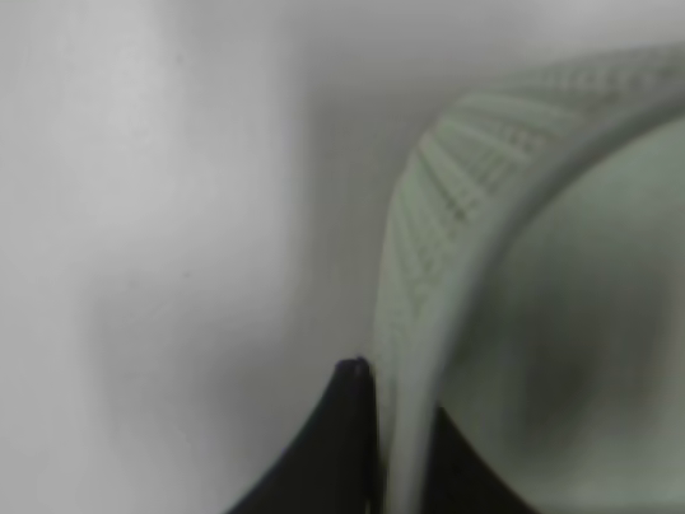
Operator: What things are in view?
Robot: A pale green container with a ribbed side and a smooth rim, dark gripper fingers, and a plain light grey surface.
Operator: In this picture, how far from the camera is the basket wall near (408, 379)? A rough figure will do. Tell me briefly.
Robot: Roughly 11 centimetres from the viewpoint.
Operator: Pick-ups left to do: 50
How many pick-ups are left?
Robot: There are 50 pick-ups left to do.
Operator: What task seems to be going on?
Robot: The gripper seems to be gripping or reaching for the rim of a pale green container.
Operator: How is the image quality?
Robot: Blurry, with soft, dim lighting.
